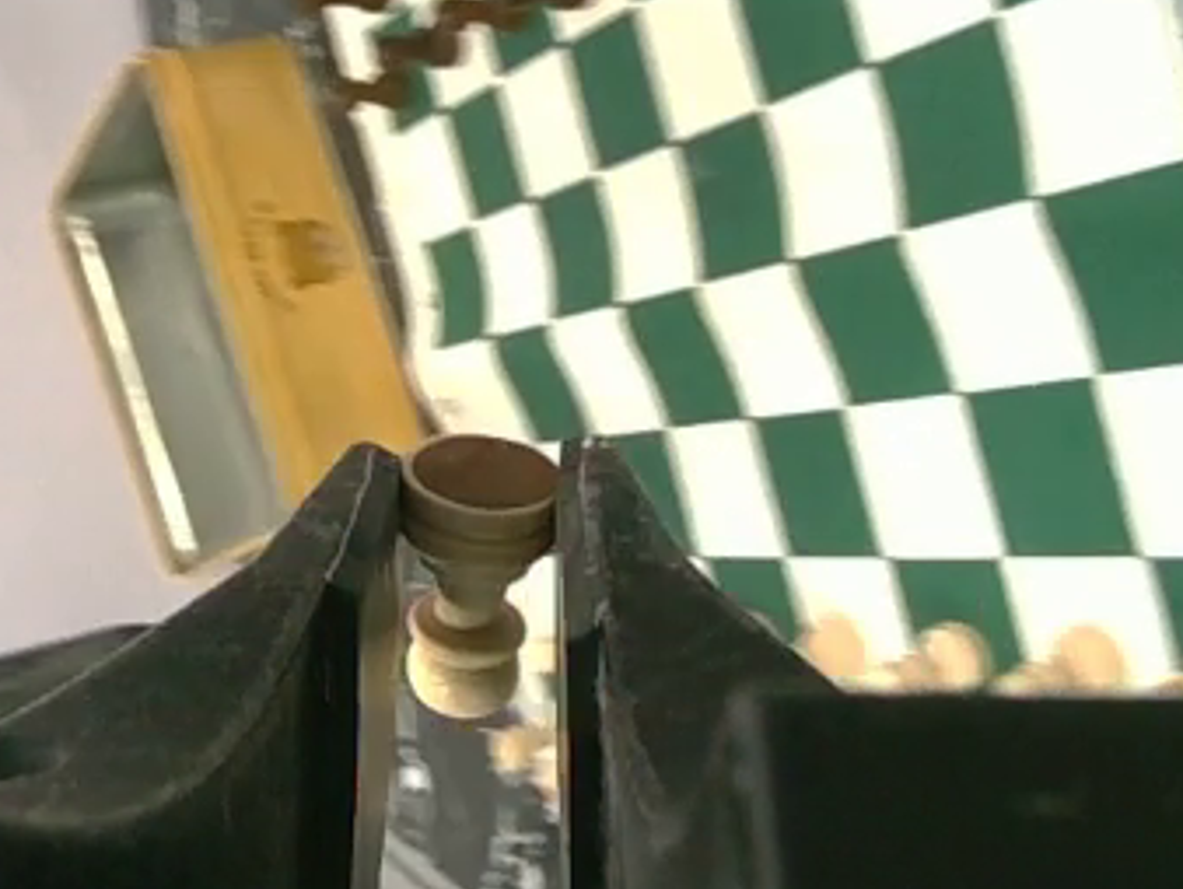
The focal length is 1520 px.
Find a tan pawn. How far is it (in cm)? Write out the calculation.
Pixel: (477, 484)
Opposite edges: (479, 435), (479, 719)
Span in the image = 719 − 435 = 284 px
Physical span ≈ 2.8 cm
Depth = focal length × physical span ÷ span in the image = 1520 × 2.8 ÷ 284 = 15.0 cm
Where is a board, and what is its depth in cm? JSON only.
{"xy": [820, 215], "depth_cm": 35.1}
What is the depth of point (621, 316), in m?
0.427
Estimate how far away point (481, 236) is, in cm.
48.2
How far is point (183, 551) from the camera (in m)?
0.661
